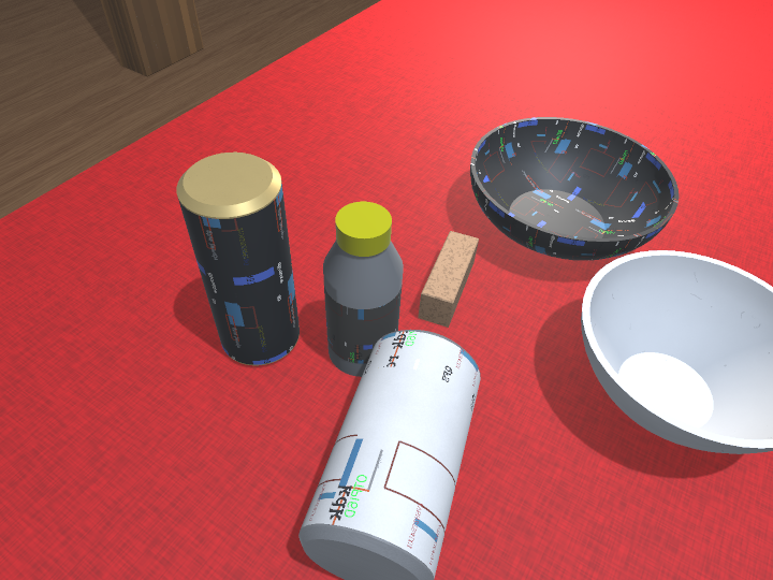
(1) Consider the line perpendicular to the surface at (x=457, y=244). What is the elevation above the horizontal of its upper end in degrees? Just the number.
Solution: 90
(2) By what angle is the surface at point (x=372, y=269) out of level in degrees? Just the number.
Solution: 66
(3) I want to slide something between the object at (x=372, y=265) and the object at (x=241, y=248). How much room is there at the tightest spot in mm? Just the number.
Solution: 20
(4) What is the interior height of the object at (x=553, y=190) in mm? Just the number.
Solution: 48
